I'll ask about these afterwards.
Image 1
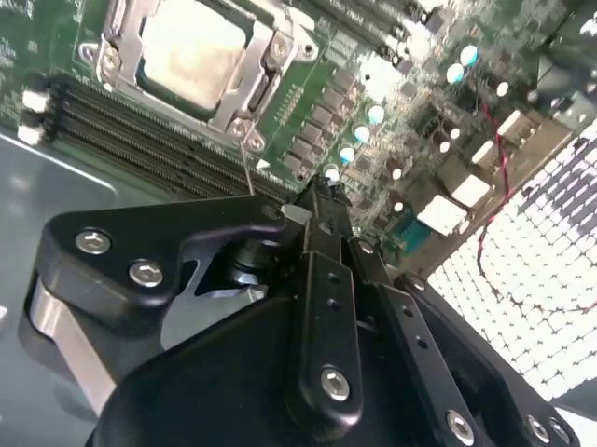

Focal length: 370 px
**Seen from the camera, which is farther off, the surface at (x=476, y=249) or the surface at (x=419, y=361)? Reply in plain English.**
The surface at (x=476, y=249) is more distant.

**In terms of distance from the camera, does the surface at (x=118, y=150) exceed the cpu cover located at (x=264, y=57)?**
Yes.

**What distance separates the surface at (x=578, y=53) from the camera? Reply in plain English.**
Roughly 6.3 inches from the viewpoint.

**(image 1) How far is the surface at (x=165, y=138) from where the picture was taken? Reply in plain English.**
8.1 inches.

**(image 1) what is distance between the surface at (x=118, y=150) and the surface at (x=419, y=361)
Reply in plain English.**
That's roughly 7.7 inches.

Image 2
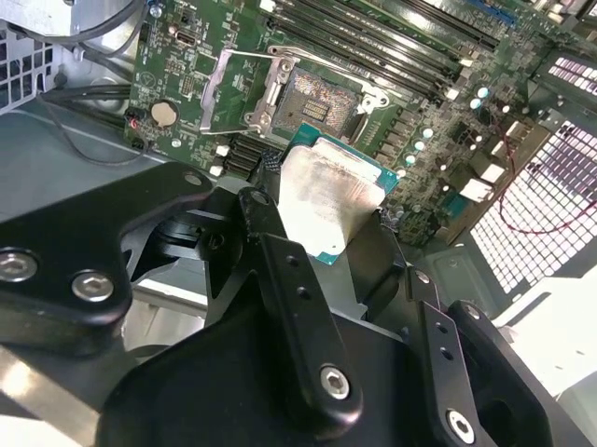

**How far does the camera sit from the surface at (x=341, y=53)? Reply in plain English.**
About 10.8 inches.

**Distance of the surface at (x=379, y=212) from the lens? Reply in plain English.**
About 5.7 inches.

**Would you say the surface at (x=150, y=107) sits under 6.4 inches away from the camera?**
No.

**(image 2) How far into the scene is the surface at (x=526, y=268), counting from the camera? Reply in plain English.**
Roughly 10.1 inches.

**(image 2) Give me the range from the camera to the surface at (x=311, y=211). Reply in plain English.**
5.8 inches, roughly.

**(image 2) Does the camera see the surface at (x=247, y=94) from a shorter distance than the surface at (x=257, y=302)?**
No.

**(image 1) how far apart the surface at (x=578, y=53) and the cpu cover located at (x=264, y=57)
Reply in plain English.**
Around 5.5 inches, point to point.

